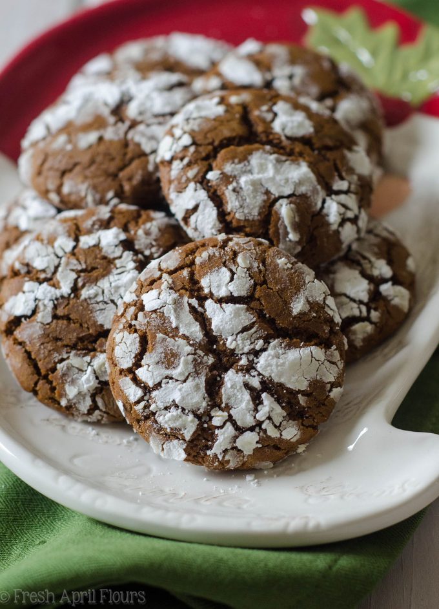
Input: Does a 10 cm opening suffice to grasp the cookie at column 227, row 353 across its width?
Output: yes
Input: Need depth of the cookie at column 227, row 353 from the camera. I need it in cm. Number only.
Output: 26.1
